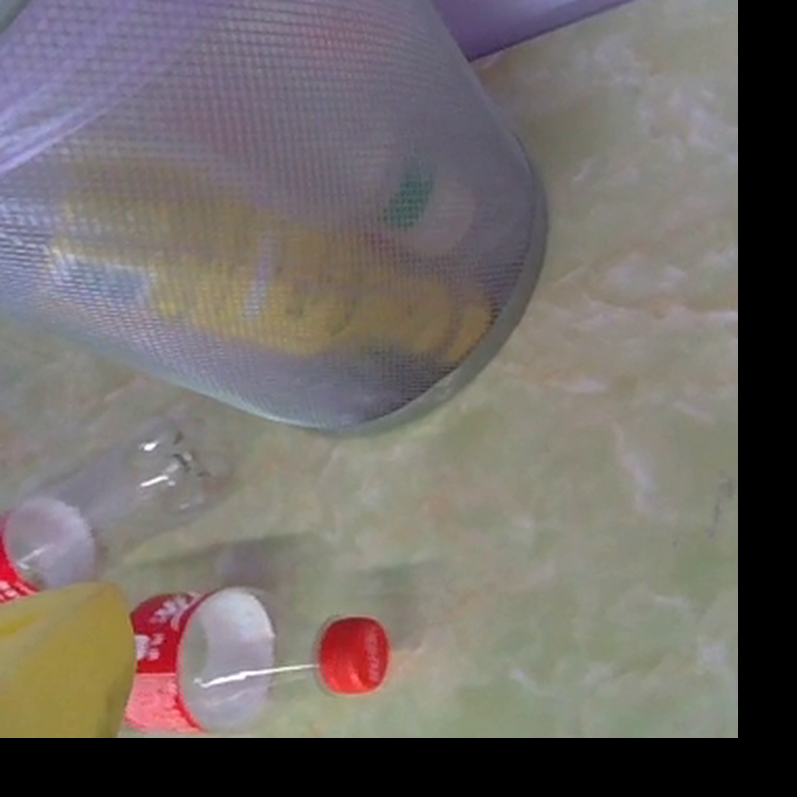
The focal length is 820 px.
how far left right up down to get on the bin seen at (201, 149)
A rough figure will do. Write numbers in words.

Eight centimetres to the left / one centimetre up

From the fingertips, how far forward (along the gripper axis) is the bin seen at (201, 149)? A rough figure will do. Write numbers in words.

Seventeen centimetres

